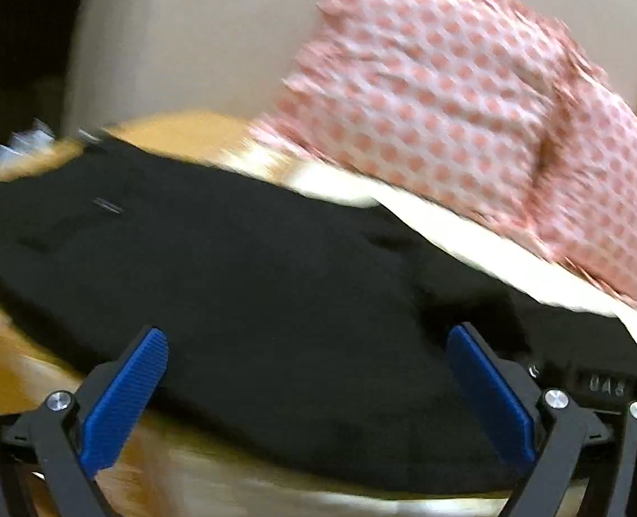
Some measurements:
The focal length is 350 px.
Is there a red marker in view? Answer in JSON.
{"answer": false}
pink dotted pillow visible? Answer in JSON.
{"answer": true}
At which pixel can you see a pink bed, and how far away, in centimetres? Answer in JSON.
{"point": null, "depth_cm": null}
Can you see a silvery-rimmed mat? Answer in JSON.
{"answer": false}
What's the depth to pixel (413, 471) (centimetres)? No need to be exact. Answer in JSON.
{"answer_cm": 13}
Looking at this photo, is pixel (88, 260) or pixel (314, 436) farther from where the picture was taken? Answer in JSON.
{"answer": "pixel (88, 260)"}
